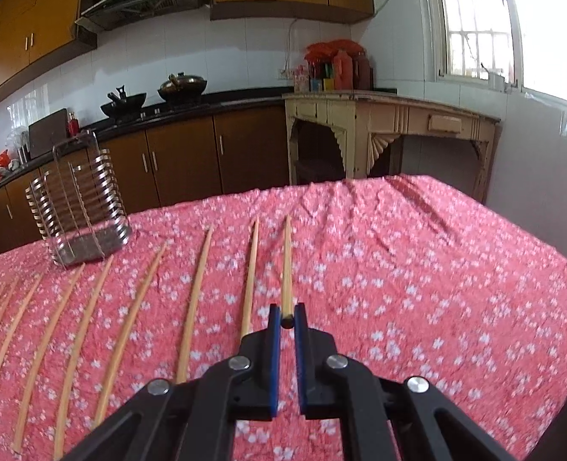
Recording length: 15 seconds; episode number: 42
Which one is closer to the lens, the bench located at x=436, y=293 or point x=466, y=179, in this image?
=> It looks like the bench located at x=436, y=293 is nearer.
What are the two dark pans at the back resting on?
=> The black kitchen counter
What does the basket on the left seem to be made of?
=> It seems to be made of shiny metal.
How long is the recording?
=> 15 seconds
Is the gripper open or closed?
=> Nearly closed
